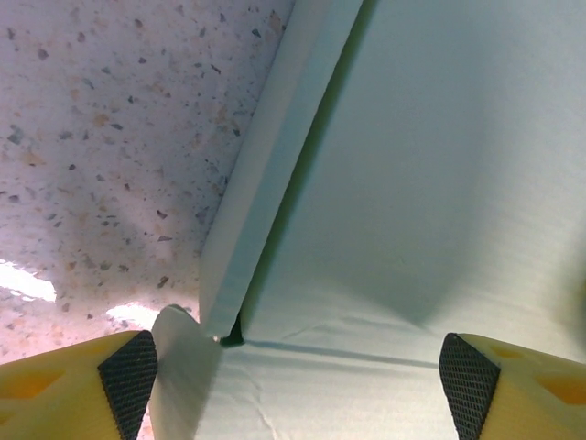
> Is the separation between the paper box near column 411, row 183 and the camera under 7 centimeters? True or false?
False
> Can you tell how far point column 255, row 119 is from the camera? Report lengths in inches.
In this image, the depth of point column 255, row 119 is roughly 3.8 inches.
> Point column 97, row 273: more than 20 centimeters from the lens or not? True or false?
False
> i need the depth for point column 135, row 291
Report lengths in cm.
The z-distance from the camera to point column 135, row 291 is 10.9 centimeters.
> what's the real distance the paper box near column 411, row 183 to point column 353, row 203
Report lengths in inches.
Taking depth into account, the paper box near column 411, row 183 and point column 353, row 203 are 0.7 inches apart.
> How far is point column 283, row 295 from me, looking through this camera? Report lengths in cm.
Point column 283, row 295 sits 7.5 centimeters from the camera.
